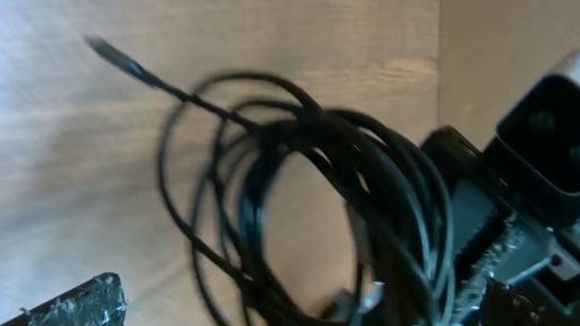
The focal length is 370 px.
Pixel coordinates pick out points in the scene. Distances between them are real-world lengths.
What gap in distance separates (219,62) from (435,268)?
0.315 metres

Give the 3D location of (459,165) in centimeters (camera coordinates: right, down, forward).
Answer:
(8.0, 0.1, 16.9)

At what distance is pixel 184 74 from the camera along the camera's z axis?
0.357 meters

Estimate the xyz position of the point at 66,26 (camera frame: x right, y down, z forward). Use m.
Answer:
(-0.165, -0.101, 0.282)

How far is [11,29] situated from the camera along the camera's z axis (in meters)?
0.259

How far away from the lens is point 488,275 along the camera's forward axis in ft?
0.477

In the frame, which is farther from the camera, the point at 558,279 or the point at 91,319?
the point at 558,279

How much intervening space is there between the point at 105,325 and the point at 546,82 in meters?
0.155

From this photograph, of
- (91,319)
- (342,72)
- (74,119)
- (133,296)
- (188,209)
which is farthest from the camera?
(342,72)

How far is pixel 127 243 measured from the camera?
337 mm

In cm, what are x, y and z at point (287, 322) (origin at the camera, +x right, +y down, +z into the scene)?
(-0.1, 7.1, 16.4)

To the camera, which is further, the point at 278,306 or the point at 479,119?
the point at 479,119

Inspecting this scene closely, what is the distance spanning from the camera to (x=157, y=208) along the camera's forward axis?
35.5 centimetres

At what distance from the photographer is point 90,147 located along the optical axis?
30.4 cm

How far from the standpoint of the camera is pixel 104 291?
8.9cm

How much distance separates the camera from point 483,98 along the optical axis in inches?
30.70

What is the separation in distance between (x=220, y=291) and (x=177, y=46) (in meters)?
0.267

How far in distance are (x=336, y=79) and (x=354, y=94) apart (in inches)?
2.10

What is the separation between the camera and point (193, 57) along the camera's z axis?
0.362m

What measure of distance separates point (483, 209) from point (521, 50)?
0.711 m

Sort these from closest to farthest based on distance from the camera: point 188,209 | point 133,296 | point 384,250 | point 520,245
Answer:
1. point 384,250
2. point 520,245
3. point 133,296
4. point 188,209

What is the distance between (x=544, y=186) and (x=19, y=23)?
332 mm

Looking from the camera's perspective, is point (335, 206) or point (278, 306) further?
point (335, 206)
